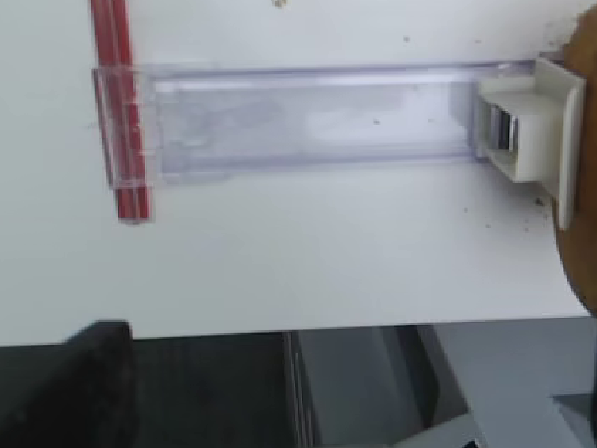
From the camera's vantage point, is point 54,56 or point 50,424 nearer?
point 50,424

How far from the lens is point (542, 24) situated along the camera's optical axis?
0.721 feet

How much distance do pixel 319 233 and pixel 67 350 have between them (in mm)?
147

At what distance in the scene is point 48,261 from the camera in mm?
249

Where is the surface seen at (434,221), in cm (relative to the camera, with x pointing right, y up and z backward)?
(4.9, 0.1, -24.7)

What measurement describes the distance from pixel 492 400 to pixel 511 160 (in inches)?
14.01

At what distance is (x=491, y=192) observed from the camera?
243mm

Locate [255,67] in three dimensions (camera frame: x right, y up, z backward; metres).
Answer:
(-0.014, 0.050, -0.224)

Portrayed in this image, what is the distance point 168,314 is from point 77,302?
0.031 m

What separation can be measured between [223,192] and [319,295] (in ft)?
0.174

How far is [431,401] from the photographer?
1.863 ft

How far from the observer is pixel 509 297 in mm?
260

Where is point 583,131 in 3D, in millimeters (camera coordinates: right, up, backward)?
(78, 25, -183)

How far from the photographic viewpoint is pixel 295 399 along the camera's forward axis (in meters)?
0.809

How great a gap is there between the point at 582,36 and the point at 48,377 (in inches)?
6.44

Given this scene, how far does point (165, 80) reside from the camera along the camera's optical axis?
225mm

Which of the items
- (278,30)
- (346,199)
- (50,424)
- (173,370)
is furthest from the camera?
(173,370)

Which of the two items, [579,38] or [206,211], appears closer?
[579,38]

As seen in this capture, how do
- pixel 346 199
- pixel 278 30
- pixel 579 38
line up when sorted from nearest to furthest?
pixel 579 38 < pixel 278 30 < pixel 346 199

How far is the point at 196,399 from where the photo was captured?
1.186m

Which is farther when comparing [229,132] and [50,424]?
[229,132]

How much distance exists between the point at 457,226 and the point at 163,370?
98.9cm

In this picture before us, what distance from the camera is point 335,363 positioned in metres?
0.717
